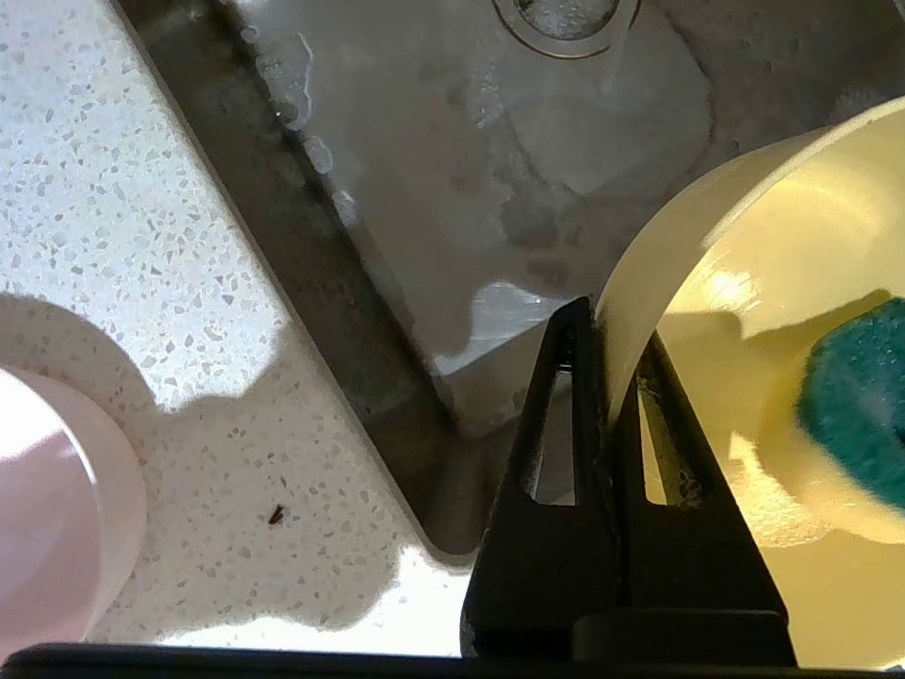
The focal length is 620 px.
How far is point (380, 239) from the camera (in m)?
0.454
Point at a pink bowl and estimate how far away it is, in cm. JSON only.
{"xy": [36, 479], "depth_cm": 21.5}
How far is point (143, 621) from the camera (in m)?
0.224
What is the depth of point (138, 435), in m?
0.225
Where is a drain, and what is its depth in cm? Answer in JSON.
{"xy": [567, 29], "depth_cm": 48.0}
